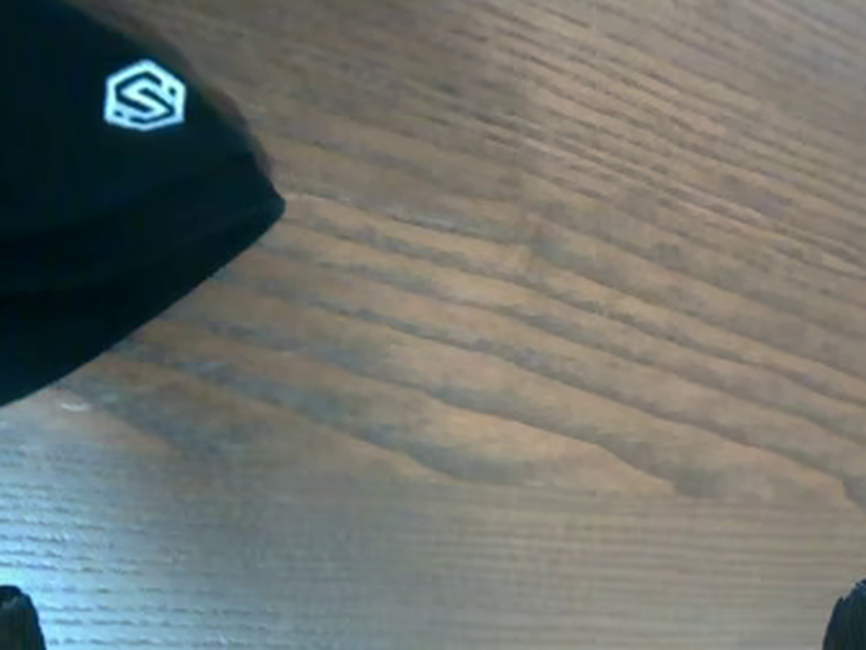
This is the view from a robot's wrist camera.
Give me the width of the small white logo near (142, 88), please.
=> 1.7 cm
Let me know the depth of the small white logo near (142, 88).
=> 19.0 cm
